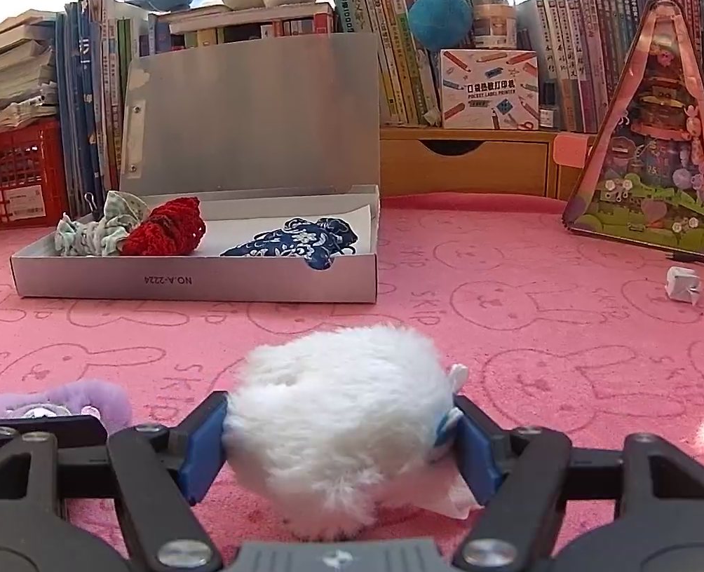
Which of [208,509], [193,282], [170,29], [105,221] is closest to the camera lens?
[208,509]

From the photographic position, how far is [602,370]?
26.4 cm

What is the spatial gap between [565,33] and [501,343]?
0.451m

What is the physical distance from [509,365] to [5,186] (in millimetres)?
675

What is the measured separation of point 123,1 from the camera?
578mm

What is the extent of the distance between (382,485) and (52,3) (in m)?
1.001

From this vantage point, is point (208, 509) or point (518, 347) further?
point (518, 347)

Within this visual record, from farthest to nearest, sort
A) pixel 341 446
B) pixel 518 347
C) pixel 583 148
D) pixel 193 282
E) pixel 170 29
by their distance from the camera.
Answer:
pixel 170 29 → pixel 583 148 → pixel 193 282 → pixel 518 347 → pixel 341 446

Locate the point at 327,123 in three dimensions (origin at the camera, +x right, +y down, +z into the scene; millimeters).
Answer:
(-28, -183, 570)

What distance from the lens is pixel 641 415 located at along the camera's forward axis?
0.223 metres

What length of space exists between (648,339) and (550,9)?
17.42 inches

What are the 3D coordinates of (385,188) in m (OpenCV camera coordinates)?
(0.039, -0.114, 0.608)

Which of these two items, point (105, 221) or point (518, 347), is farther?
point (105, 221)

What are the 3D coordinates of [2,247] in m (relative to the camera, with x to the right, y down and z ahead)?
(-0.420, -0.045, 0.527)

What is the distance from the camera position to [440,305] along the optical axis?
1.157ft

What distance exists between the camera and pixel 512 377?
0.868 ft

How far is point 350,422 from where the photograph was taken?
0.119 metres

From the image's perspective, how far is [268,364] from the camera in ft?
0.471

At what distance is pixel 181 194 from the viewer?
56.3 centimetres

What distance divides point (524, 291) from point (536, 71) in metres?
0.330

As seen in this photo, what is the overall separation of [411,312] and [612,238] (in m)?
0.266

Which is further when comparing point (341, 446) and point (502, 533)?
point (341, 446)

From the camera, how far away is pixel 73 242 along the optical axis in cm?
42.1
